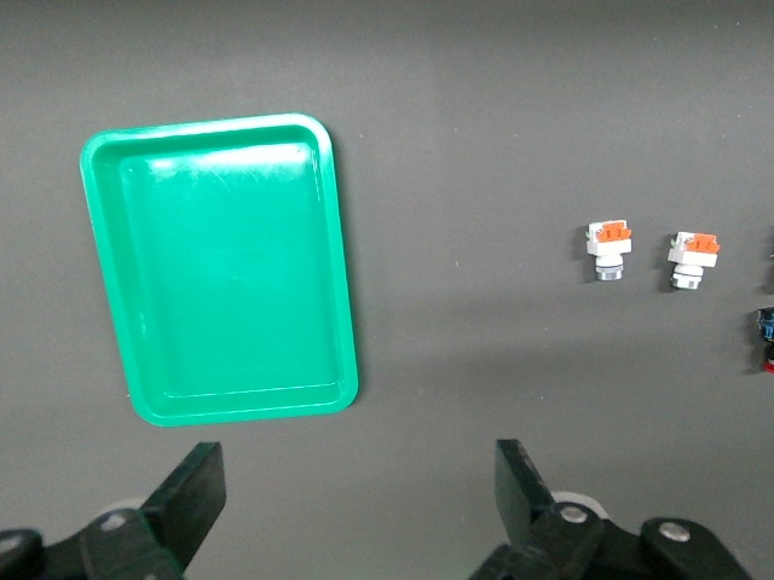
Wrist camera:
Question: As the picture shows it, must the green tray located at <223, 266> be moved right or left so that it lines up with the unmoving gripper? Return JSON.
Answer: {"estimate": "right"}

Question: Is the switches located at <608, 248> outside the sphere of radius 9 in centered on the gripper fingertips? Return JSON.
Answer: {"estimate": true}

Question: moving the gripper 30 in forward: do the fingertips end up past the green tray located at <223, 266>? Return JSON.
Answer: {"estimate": true}

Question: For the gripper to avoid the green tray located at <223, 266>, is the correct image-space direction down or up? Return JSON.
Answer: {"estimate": "down"}

